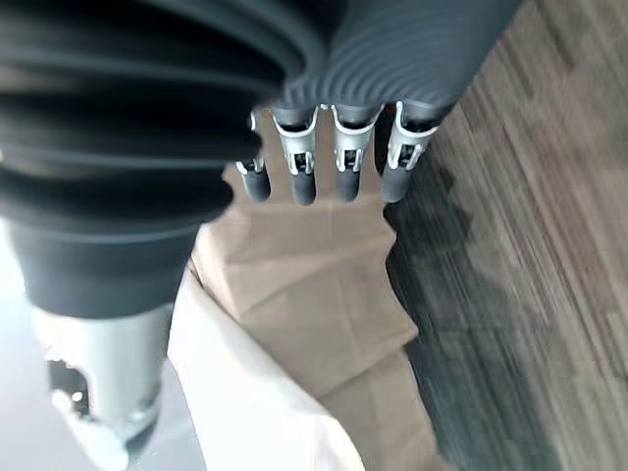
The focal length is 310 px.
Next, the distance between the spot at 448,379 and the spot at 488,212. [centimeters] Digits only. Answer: 49.3
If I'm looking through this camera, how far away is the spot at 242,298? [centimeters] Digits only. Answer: 53.9
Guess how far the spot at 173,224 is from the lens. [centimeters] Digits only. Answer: 6.6
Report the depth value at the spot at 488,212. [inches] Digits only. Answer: 27.3
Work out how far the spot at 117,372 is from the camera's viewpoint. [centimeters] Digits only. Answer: 8.4
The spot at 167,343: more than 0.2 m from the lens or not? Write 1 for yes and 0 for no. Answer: 0
